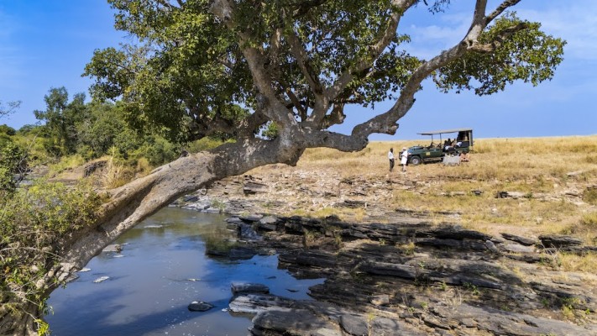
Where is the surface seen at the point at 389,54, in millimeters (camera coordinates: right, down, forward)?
(3016, -3784, 13555)

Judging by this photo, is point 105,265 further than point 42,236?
Yes

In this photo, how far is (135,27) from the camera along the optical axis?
512 inches

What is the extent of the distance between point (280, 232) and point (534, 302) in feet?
53.2

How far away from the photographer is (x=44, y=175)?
1034 centimetres

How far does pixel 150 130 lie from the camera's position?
13.9 meters

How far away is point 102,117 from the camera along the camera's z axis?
66375 mm

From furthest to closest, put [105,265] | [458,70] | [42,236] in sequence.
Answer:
[105,265] → [458,70] → [42,236]

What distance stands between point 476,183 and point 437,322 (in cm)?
2305

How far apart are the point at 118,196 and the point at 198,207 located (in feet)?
95.8

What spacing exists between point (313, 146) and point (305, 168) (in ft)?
109

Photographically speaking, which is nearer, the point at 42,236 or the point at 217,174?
the point at 42,236

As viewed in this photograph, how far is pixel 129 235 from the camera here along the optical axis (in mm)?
26438

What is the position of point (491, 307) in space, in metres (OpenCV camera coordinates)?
(5.49, 3.97, 11.58)

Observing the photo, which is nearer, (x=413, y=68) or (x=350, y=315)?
(x=350, y=315)

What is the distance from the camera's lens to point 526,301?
12.1 meters

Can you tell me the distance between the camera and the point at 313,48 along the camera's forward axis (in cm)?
1352

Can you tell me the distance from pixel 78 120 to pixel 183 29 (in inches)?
2930

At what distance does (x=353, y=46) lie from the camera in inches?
449

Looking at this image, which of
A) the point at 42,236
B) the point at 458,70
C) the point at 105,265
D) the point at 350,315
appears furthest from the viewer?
the point at 105,265

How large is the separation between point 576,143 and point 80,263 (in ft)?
141

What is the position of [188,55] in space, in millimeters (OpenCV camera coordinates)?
(-2889, -2966, 10703)

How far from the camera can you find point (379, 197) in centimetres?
3338
